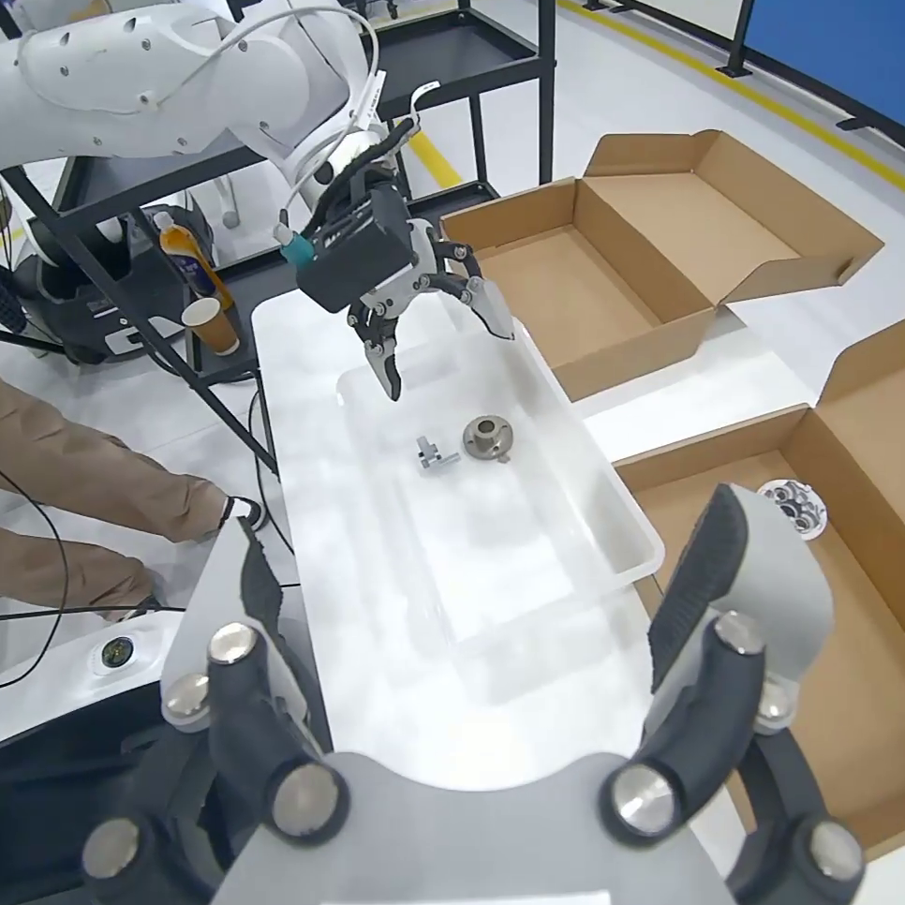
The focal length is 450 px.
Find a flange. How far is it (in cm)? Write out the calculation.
Position in the image: (484, 437)
Opposite edges: (462, 437), (512, 437)
Span in the image = 512 - 462 = 50 px
Real span ≈ 5.5 cm
Depth = focal length · real span / span in the image = 450 · 5.5 / 50 = 49.5 cm
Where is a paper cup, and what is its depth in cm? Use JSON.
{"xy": [213, 325], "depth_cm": 81.9}
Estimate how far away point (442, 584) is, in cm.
42.3
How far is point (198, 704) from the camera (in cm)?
7.5
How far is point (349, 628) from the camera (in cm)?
40.9
